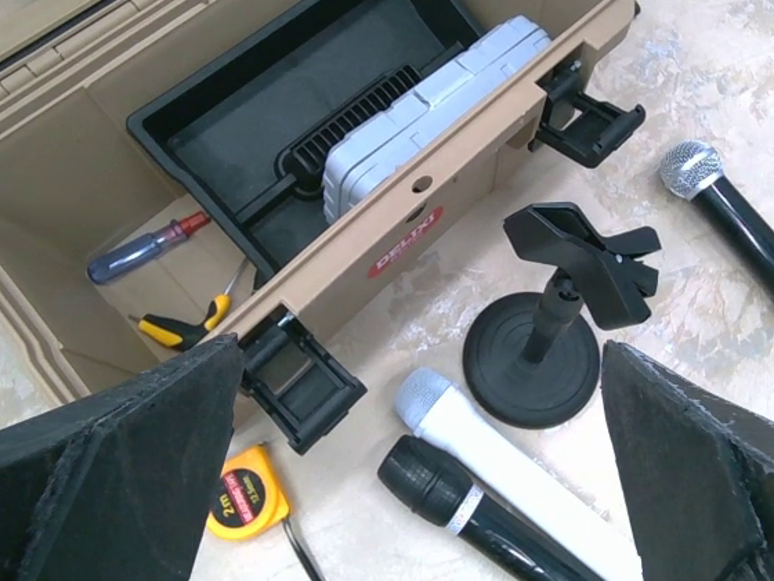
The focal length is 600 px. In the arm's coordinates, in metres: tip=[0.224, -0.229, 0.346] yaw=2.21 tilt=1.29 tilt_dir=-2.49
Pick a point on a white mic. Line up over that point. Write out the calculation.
White mic: pixel (438, 414)
Going straight down, the gripper lands at: (449, 471)
Error right in the picture ≈ -0.007 m
Error up in the picture ≈ 0.038 m
Picture right, in the arm's axes = (cos(yaw), sin(yaw)) = (cos(2.21), sin(2.21)) = (-0.597, 0.803)
Picture up, in the arm's axes = (-sin(yaw), cos(yaw)) = (-0.803, -0.597)
Move = error right × picture right + error up × picture up = -0.007 × (-0.597, 0.803) + 0.038 × (-0.803, -0.597) = (-0.026, -0.028) m
Target = tip + move = (0.224, -0.229) + (-0.026, -0.028) = (0.198, -0.257) m
Length of the move = √((-0.026)² + (-0.028)²) = 0.038 m
Already lined up (within 0.02 m)? 0.038 ≥ 0.02, so no
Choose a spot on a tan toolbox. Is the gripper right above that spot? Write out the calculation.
Tan toolbox: pixel (32, 38)
Going straight down, the gripper lands at: (449, 471)
Error right in the picture ≈ -0.266 m
Error up in the picture ≈ 0.246 m
Picture right, in the arm's axes = (cos(yaw), sin(yaw)) = (cos(2.21), sin(2.21)) = (-0.597, 0.803)
Picture up, in the arm's axes = (-sin(yaw), cos(yaw)) = (-0.803, -0.597)
Move = error right × picture right + error up × picture up = -0.266 × (-0.597, 0.803) + 0.246 × (-0.803, -0.597) = (-0.039, -0.360) m
Target = tip + move = (0.224, -0.229) + (-0.039, -0.360) = (0.185, -0.589) m
Length of the move = √((-0.039)² + (-0.360)²) = 0.362 m
Lined up (within 0.02 m)? 0.362 ≥ 0.02, so no
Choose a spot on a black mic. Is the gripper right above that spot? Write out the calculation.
Black mic: pixel (695, 180)
Going straight down, the gripper lands at: (449, 471)
Error right in the picture ≈ 0.208 m
Error up in the picture ≈ 0.231 m
Picture right, in the arm's axes = (cos(yaw), sin(yaw)) = (cos(2.21), sin(2.21)) = (-0.597, 0.803)
Picture up, in the arm's axes = (-sin(yaw), cos(yaw)) = (-0.803, -0.597)
Move = error right × picture right + error up × picture up = 0.208 × (-0.597, 0.803) + 0.231 × (-0.803, -0.597) = (-0.310, 0.029) m
Target = tip + move = (0.224, -0.229) + (-0.310, 0.029) = (-0.086, -0.200) m
Length of the move = √((-0.310)² + 0.029²) = 0.311 m
Lined up (within 0.02 m)? 0.311 ≥ 0.02, so no
